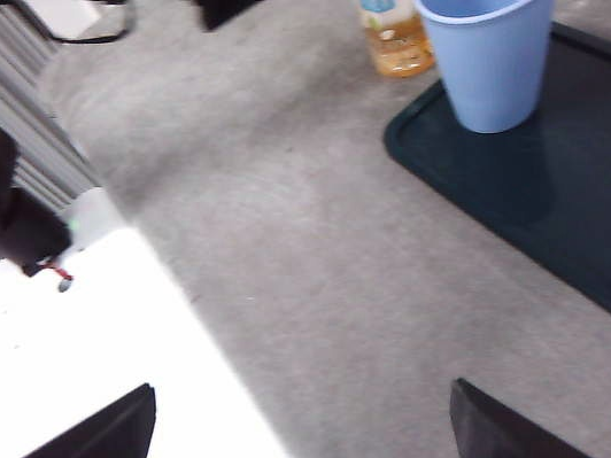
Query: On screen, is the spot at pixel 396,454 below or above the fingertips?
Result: below
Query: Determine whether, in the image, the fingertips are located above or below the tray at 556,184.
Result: below
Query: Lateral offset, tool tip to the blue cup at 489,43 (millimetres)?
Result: 109 to the right
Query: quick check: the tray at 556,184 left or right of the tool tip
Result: right
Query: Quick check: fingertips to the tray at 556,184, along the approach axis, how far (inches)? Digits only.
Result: 9.1
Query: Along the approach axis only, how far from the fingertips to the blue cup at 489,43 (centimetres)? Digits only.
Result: 22.6
